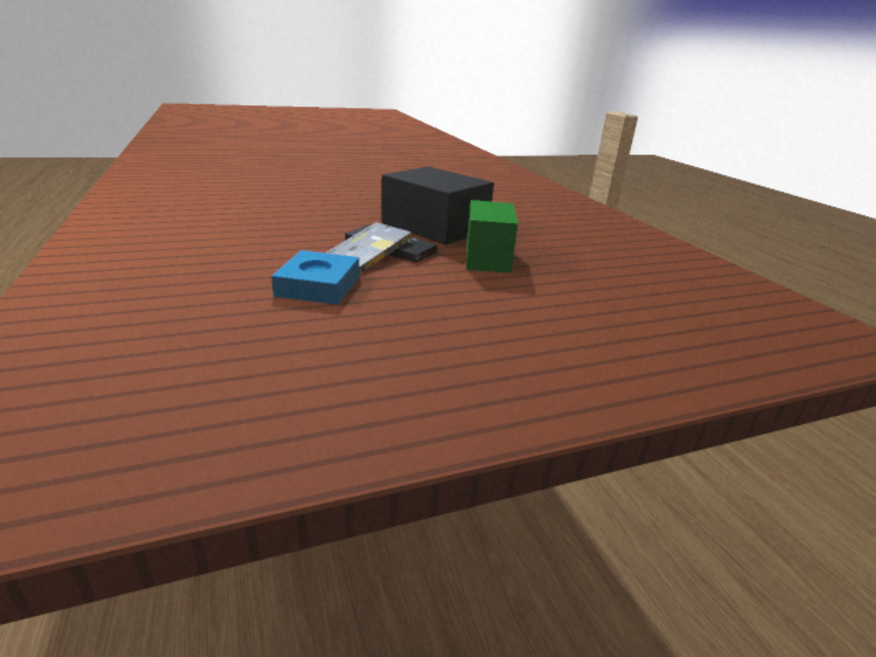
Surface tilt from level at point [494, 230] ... 90 degrees
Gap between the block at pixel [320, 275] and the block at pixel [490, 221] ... 0.112 m
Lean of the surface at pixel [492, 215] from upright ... 89 degrees
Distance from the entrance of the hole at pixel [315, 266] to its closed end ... 0.006 m
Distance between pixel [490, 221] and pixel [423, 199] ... 0.118 m
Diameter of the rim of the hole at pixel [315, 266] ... 0.030 m
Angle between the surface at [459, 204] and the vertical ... 0 degrees
